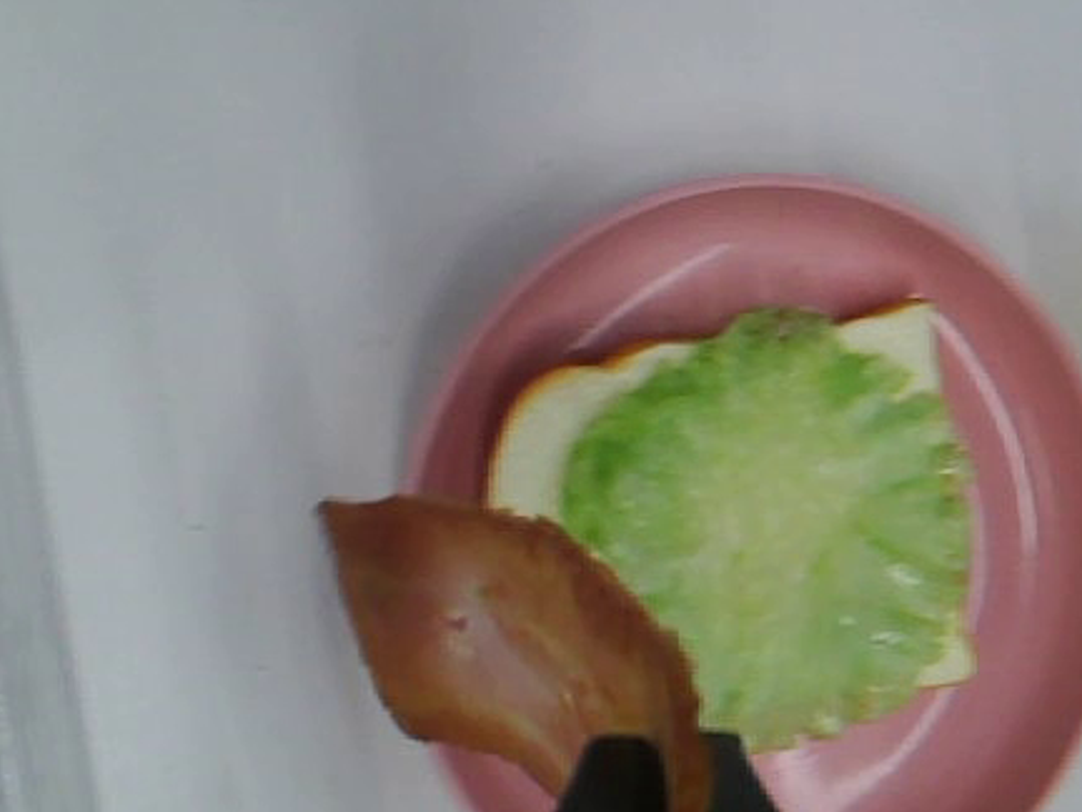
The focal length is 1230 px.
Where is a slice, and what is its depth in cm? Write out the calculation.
Position in the image: (767, 477)
Edge pixels: (692, 341), (800, 737)
Size in pixels = √((800 − 692)² + (737 − 341)²) = 410 px
Actual size ≈ 11.0 cm
Depth = focal length × actual size / size in pixels = 1230 × 11.0 / 410 = 33.0 cm
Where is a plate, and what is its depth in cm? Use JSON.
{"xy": [905, 805], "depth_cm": 36.2}
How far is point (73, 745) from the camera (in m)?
0.31
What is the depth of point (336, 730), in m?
0.33
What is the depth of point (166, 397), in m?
0.31
